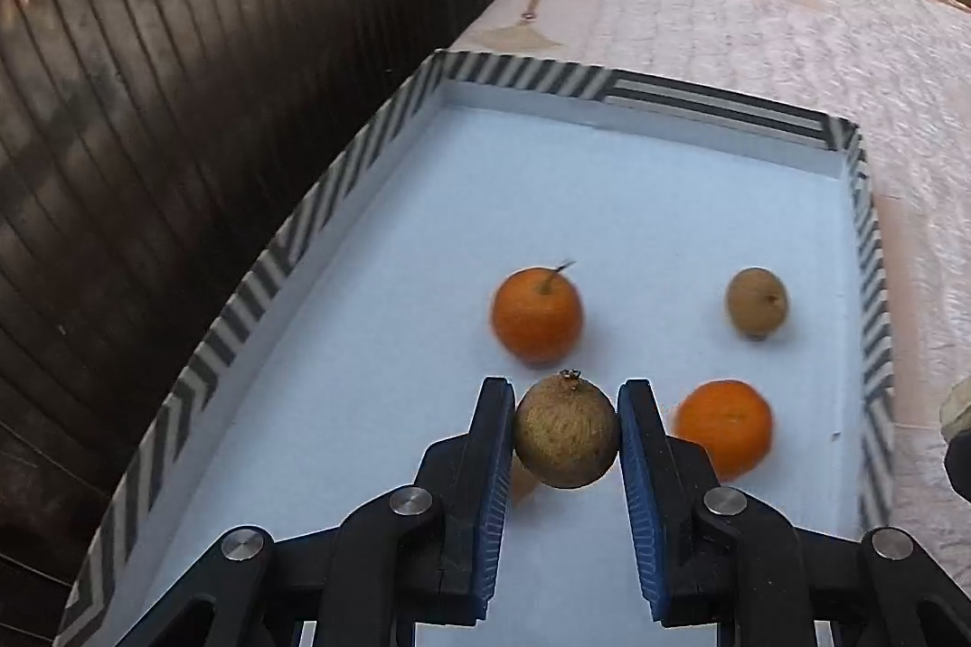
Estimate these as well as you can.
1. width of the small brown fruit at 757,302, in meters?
My estimate is 0.024 meters.
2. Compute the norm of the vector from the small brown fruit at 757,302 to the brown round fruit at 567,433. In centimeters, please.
Around 11.0 centimeters, point to point.
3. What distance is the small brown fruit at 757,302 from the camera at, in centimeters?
Depth: 19.1 centimeters.
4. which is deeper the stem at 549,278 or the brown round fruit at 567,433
The stem is farther.
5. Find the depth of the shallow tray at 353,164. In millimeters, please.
Depth: 230 millimeters.
